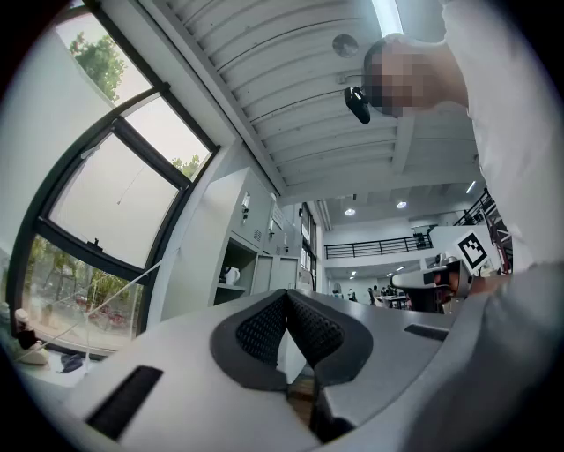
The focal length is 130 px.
Looking through the camera, the spot at (292, 299) is about 0.3 ft away.
The camera sees the spot at (212, 169) at a depth of 3.6 ft.
As for the spot at (185, 132) and the spot at (247, 147), the farther away is the spot at (247, 147).
